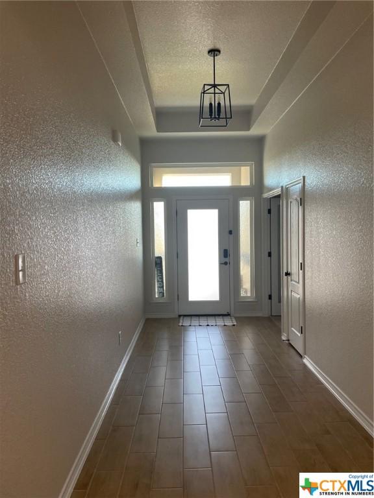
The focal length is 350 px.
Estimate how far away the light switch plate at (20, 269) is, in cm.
140.8
